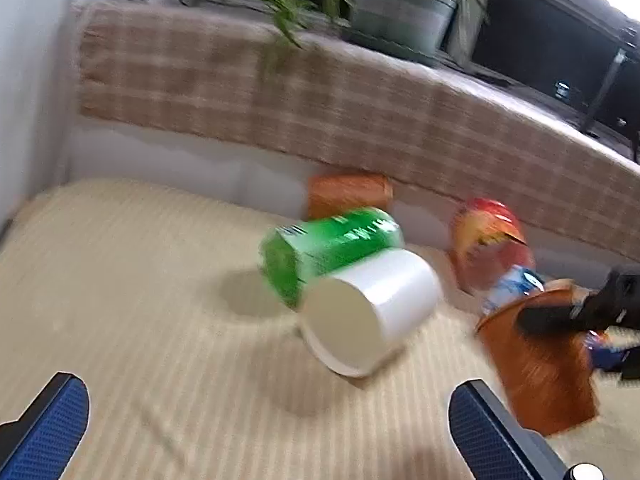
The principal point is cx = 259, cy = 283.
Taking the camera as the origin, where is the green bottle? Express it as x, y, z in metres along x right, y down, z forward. (0.031, -0.005, 0.333)
